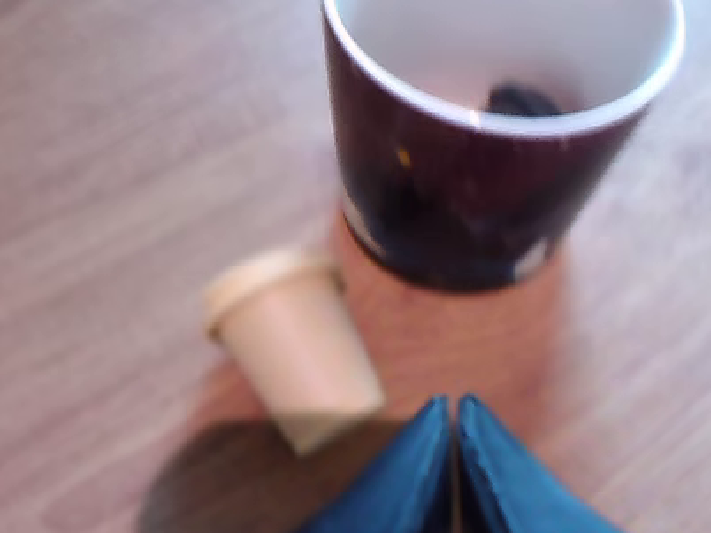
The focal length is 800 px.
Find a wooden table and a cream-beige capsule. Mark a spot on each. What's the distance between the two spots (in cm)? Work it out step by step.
Wooden table: pixel (43, 114), depth ≈ 24.7 cm
Cream-beige capsule: pixel (292, 349), depth ≈ 18.2 cm
Difference across the image ≈ 10.6 cm
Depth difference = 24.7 - 18.2 = 6.5 cm
Total distance = √(difference across the image² + depth difference²) = √(10.6² + 6.5²) = 12.4 cm
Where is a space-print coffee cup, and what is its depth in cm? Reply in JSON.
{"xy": [501, 80], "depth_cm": 23.2}
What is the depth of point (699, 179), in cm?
25.8
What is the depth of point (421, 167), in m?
0.176
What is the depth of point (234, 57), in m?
0.268
